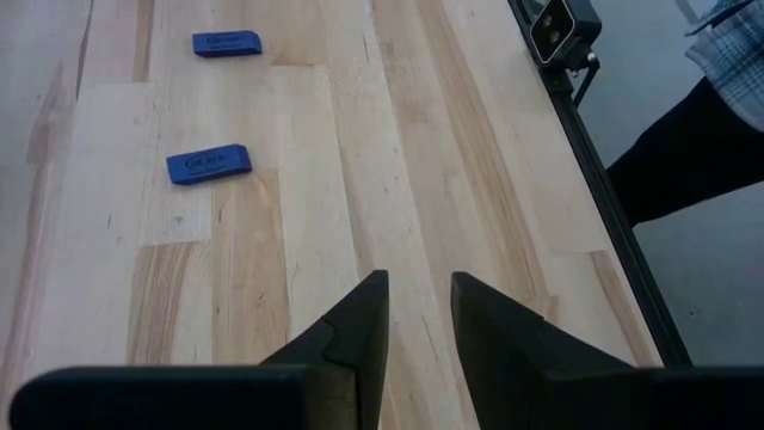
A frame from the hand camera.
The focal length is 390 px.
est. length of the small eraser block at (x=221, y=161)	4.8 cm.
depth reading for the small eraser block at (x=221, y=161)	25.0 cm.
